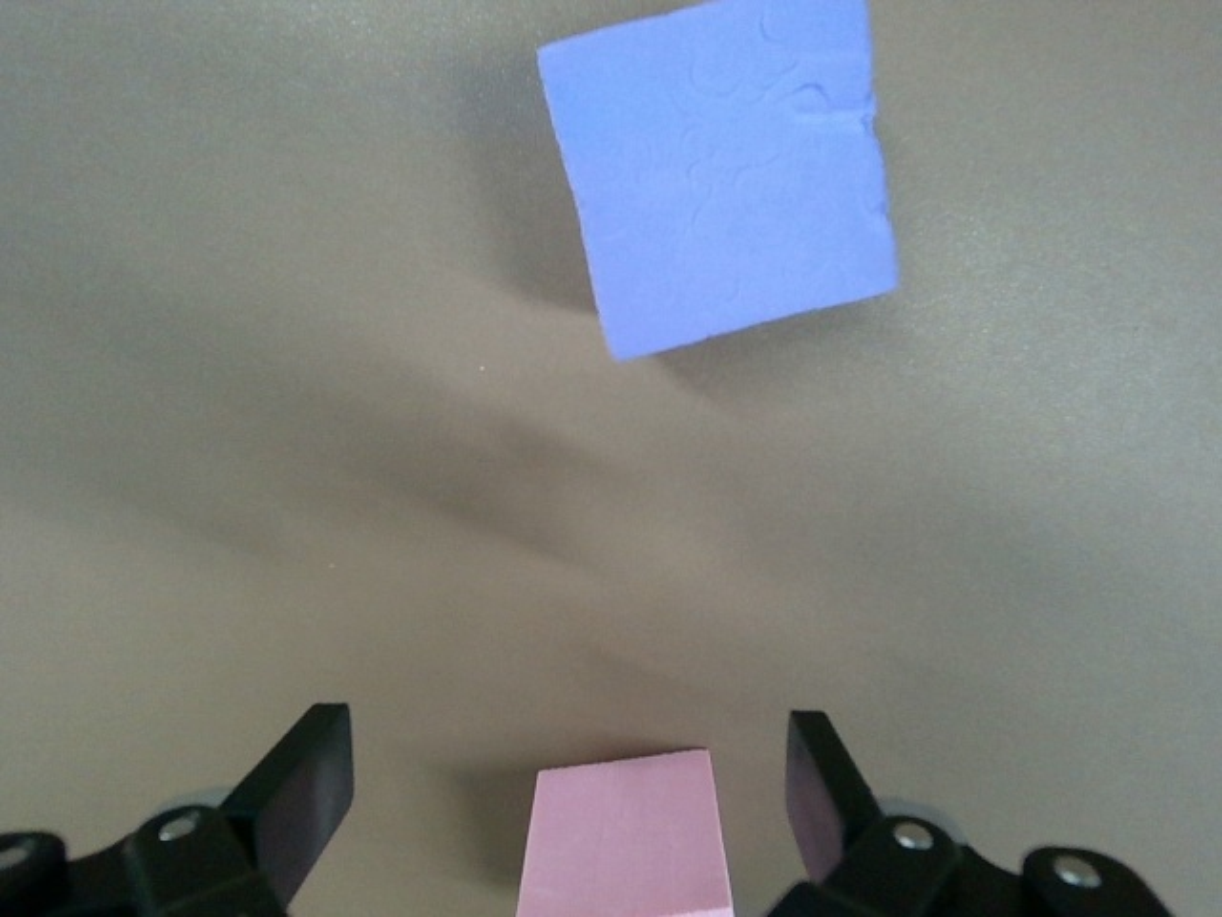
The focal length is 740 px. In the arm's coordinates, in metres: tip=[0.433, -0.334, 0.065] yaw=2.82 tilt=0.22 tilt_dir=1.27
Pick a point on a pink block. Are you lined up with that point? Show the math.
Pink block: pixel (625, 831)
Spot straight below the gripper: (582, 595)
Error right in the image: about 0.012 m
Error up in the image: about -0.065 m
Image right, in the arm's axes = (cos(yaw), sin(yaw)) = (cos(2.82), sin(2.82)) = (-0.949, 0.316)
Image up, in the arm's axes = (-sin(yaw), cos(yaw)) = (-0.316, -0.949)
Move = error right * image right + error up * image up = 0.012 * (-0.949, 0.316) + (-0.065) * (-0.316, -0.949) = (0.009, 0.065) m
New position = tip + move = (0.433, -0.334) + (0.009, 0.065) = (0.442, -0.269) m
Length of the move = sqrt(0.009^2 + 0.065^2) = 0.066 m
Lined up (within 0.02 m)? 0.066 >= 0.02, so no
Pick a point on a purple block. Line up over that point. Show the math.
Purple block: pixel (715, 123)
Spot straight below the gripper: (582, 595)
Error right in the image: about 0.030 m
Error up in the image: about 0.127 m
Image right, in the arm's axes = (cos(yaw), sin(yaw)) = (cos(2.82), sin(2.82)) = (-0.949, 0.316)
Image up, in the arm's axes = (-sin(yaw), cos(yaw)) = (-0.316, -0.949)
Move = error right * image right + error up * image up = 0.030 * (-0.949, 0.316) + 0.127 * (-0.316, -0.949) = (-0.069, -0.111) m
New position = tip + move = (0.433, -0.334) + (-0.069, -0.111) = (0.364, -0.445) m
Length of the move = sqrt((-0.069)^2 + (-0.111)^2) = 0.131 m
Lined up before the move (within 0.02 m)? 0.131 >= 0.02, so no
